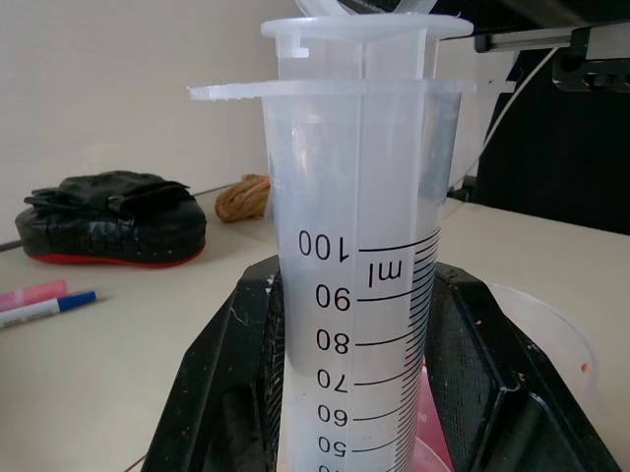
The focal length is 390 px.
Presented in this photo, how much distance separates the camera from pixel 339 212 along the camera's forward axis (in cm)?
6.9

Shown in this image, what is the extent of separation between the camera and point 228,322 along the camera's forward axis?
2.73 inches

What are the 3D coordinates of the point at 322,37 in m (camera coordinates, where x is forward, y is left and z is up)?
(0.065, -0.002, 0.033)

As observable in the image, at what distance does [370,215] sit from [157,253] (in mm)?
409

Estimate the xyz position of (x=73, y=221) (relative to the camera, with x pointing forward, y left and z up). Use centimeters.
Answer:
(42.5, 26.1, 1.6)

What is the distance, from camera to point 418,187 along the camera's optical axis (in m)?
0.070

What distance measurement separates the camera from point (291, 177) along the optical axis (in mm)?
71

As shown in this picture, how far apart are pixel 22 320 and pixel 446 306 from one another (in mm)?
399

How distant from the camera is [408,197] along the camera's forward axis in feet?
0.227

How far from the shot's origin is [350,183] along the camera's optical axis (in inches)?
2.64

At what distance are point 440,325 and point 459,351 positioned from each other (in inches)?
0.48

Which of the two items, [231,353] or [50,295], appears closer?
[231,353]

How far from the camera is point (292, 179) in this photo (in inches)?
2.80

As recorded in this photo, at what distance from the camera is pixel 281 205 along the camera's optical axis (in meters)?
0.076

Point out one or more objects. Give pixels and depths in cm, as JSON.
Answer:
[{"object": "marker pen", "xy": [45, 306], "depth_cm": 35.7}]

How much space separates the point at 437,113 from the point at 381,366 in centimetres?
5.1

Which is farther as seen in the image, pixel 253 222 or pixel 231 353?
pixel 253 222

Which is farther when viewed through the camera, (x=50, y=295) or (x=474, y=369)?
(x=50, y=295)
